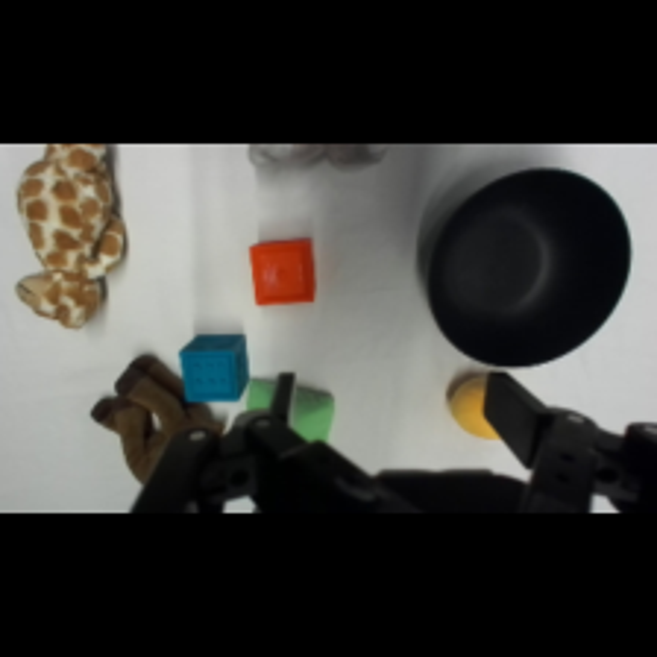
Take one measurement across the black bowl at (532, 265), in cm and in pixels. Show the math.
Actual size: about 17.4 cm
Edge pixels: (529, 171), (529, 365)
Apparent size = 365 - 171 = 194 px
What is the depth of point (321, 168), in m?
0.347
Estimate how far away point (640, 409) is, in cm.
41.8
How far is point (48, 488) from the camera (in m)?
0.461
